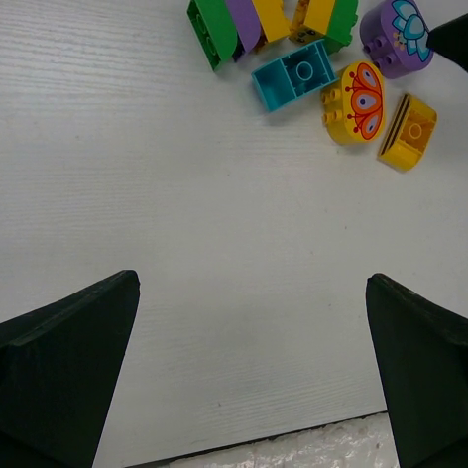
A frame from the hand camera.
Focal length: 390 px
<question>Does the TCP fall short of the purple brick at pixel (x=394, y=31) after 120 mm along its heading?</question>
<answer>Yes</answer>
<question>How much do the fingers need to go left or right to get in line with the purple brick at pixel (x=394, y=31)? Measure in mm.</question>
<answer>108 mm to the right</answer>
